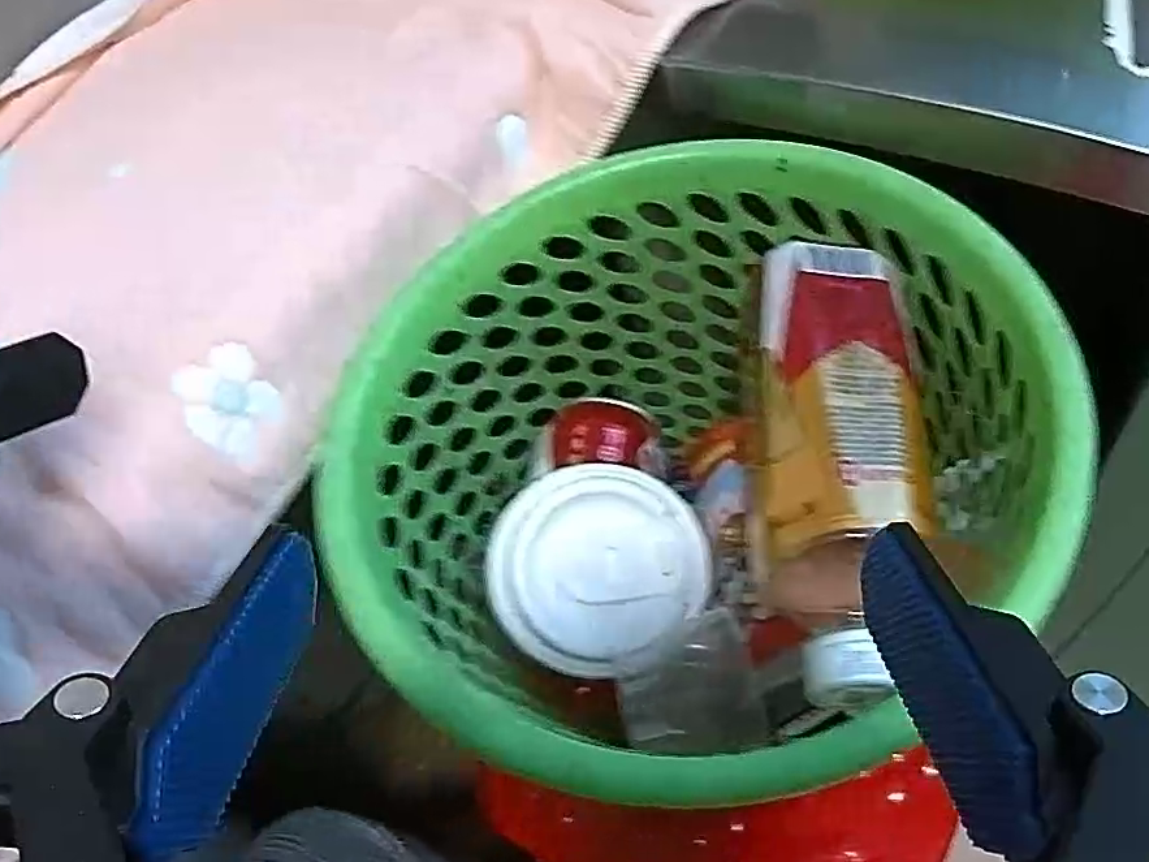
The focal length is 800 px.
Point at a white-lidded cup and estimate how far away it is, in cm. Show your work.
Pixel: (599, 576)
Endpoints: (523, 654), (666, 487)
Size in pixels = sqrt((666 - 523)**2 + (654 - 487)**2) = 220 px
Physical size ~ 9.4 cm
Distance from the camera = focal length * physical size / size in pixels = 800 * 9.4 / 220 = 34.2 cm
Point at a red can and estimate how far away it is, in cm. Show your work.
Pixel: (605, 439)
Endpoints: (540, 435), (662, 439)
Size in pixels = sqrt((662 - 540)**2 + (439 - 435)**2) = 122 px
Physical size ~ 5.8 cm
Distance from the camera = focal length * physical size / size in pixels = 800 * 5.8 / 122 = 38.0 cm
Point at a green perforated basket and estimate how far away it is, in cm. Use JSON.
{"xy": [351, 426], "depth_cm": 28.7}
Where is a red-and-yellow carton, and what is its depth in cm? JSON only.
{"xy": [833, 374], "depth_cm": 27.1}
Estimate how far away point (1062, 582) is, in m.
0.191
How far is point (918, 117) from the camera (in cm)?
31.1
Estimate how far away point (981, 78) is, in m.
0.306
